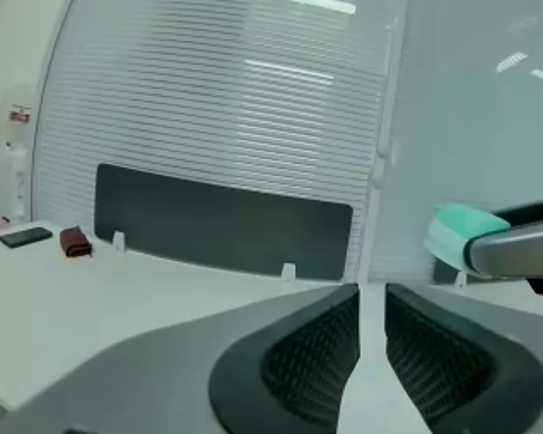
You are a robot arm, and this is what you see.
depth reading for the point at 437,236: 16.2cm
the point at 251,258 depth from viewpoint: 81.1cm
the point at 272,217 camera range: 77.3cm
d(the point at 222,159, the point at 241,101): 18.2cm
